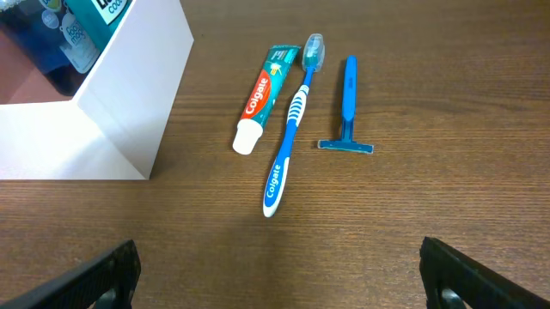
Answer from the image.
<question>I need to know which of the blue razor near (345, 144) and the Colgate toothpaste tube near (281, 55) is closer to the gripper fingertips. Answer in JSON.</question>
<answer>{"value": "blue razor"}</answer>
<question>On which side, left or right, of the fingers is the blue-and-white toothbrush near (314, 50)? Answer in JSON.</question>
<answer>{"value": "right"}</answer>
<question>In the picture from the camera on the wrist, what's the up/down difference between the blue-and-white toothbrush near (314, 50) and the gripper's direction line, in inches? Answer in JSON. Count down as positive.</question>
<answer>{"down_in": -2.0}</answer>
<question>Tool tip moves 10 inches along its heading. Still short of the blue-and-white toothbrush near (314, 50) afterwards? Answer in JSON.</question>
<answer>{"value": false}</answer>
